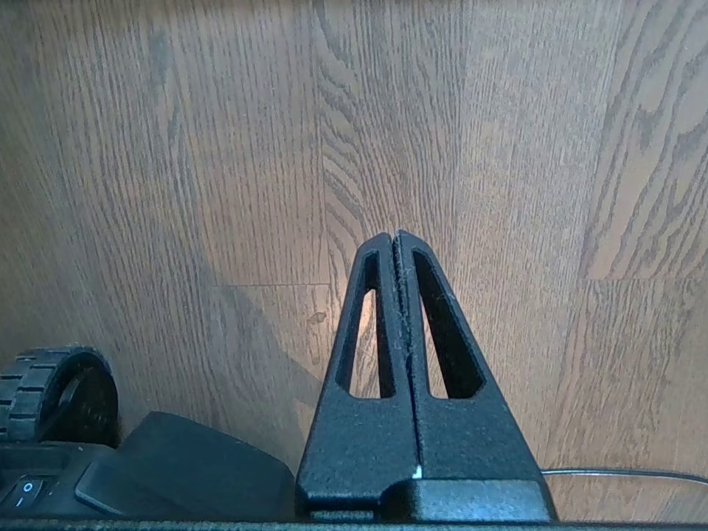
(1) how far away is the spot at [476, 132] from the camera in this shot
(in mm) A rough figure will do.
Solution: 420 millimeters
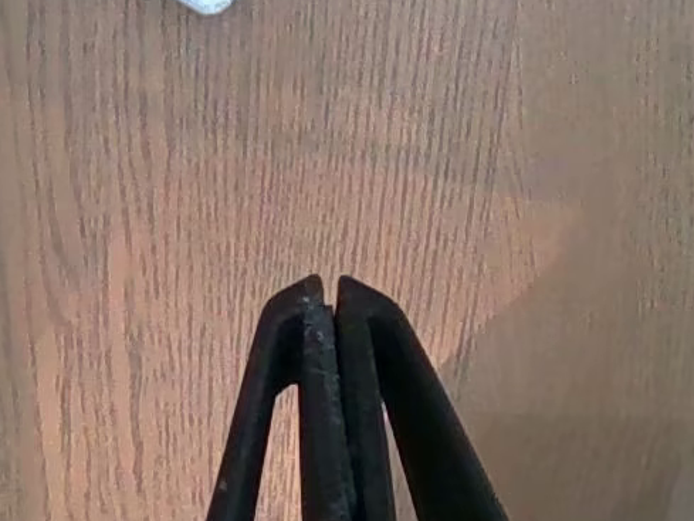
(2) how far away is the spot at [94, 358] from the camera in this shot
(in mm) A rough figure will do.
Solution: 487 millimeters
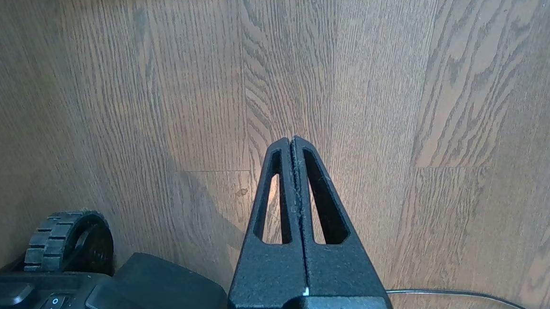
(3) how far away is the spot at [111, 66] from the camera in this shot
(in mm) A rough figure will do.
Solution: 425 millimeters
